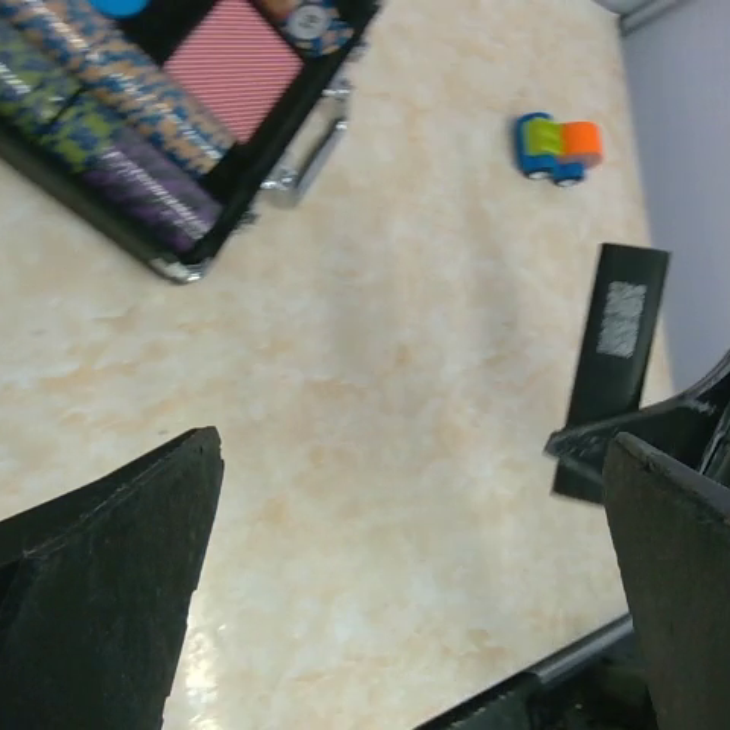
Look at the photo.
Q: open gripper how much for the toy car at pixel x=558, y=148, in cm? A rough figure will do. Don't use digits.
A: Five centimetres.
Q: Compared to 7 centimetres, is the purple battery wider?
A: No.
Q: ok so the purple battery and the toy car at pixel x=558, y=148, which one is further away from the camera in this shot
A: The toy car.
